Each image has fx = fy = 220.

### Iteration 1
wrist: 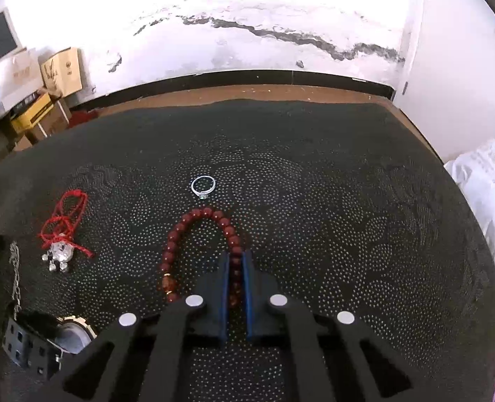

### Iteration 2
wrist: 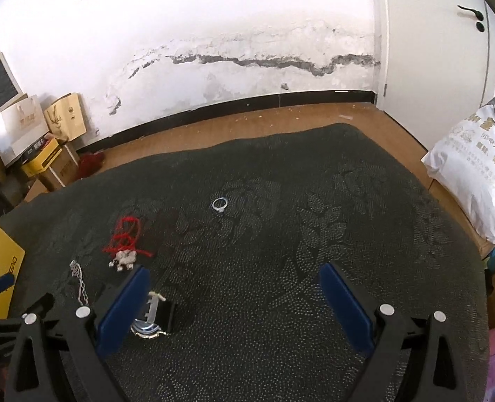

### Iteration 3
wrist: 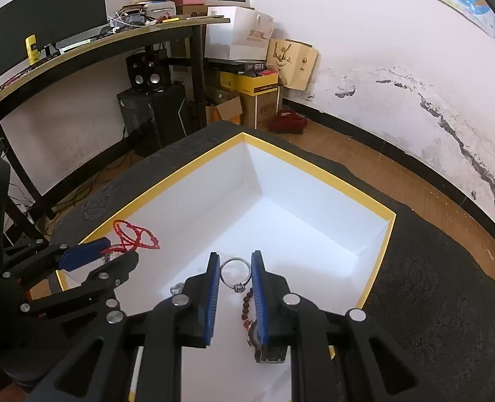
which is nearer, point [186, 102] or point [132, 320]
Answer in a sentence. Weighing point [186, 102] against point [132, 320] for camera distance, the nearer is point [132, 320].
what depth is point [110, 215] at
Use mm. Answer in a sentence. From the viewpoint of this photo, point [110, 215] is 331 mm away.
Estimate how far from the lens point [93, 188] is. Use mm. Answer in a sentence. From the look of it, point [93, 188] is 1000 mm from the camera.
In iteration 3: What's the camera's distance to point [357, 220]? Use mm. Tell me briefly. The distance from the camera to point [357, 220] is 252 mm.
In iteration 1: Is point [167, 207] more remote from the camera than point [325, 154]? No.
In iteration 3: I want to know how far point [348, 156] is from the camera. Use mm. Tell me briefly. The range from the camera to point [348, 156] is 1259 mm.
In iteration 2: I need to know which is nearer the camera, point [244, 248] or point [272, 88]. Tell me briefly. Depth-wise, of point [244, 248] and point [272, 88], the nearer is point [244, 248].
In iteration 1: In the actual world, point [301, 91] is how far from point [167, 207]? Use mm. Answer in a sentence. A string stretched from point [301, 91] to point [167, 207] would measure 1332 mm.
